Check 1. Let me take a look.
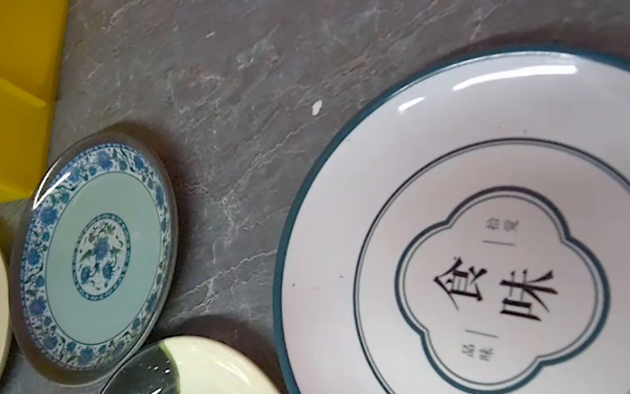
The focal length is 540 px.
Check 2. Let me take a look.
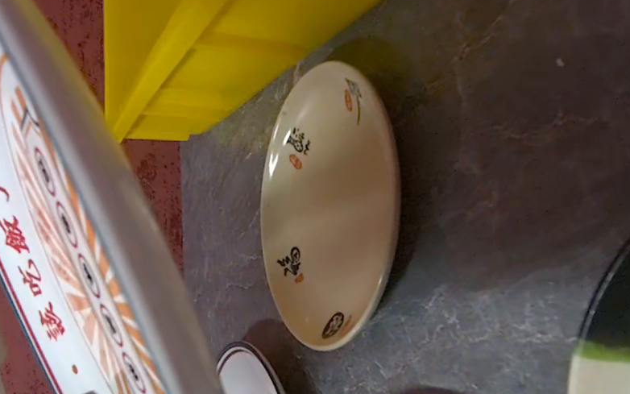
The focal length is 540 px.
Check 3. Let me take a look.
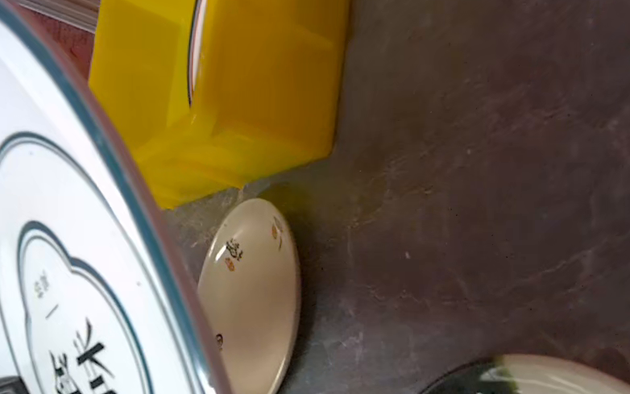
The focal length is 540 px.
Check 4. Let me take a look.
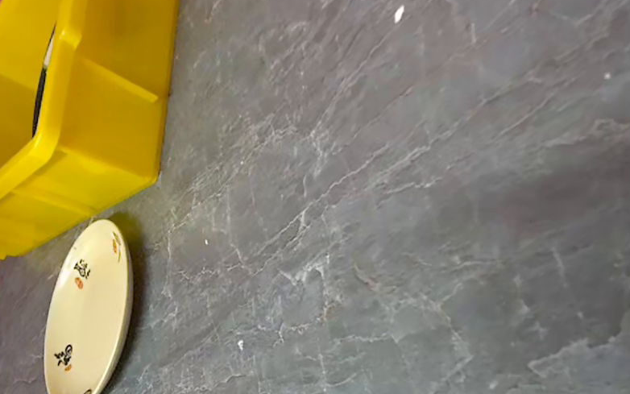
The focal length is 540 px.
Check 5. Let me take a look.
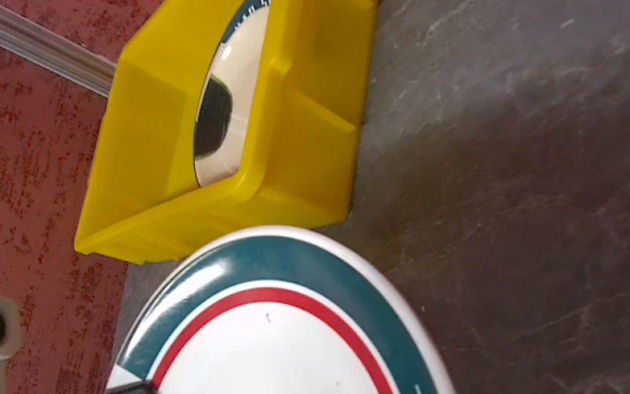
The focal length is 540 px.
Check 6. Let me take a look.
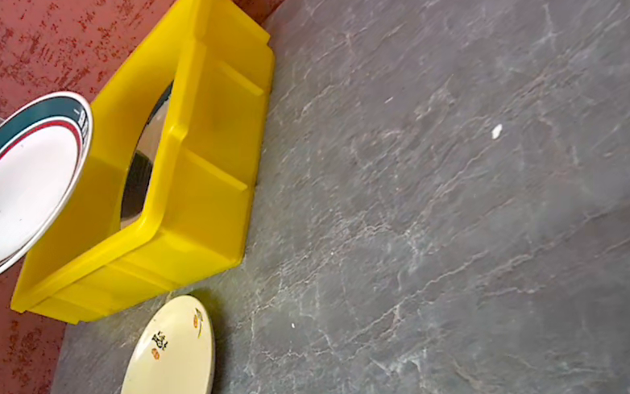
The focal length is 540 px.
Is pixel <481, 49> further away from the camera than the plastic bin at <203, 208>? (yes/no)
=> no
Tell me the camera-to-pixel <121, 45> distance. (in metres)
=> approx. 0.695 m
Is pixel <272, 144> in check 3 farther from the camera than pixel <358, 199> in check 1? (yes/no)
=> yes
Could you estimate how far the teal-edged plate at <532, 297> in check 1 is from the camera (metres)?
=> approx. 0.218 m
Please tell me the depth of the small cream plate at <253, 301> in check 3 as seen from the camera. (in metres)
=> approx. 0.389 m
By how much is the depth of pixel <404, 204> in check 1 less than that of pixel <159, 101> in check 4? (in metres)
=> 0.189 m
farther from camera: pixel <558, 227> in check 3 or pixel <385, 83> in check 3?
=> pixel <385, 83> in check 3
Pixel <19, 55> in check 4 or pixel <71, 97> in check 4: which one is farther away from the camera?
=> pixel <19, 55> in check 4
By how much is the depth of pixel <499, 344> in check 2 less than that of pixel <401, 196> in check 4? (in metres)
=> 0.036 m
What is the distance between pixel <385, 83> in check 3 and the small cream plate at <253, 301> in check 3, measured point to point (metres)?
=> approx. 0.168 m
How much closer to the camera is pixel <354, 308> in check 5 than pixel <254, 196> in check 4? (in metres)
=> 0.156 m
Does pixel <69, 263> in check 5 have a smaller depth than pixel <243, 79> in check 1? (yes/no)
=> no
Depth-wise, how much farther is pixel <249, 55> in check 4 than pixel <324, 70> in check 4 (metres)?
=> approx. 0.061 m
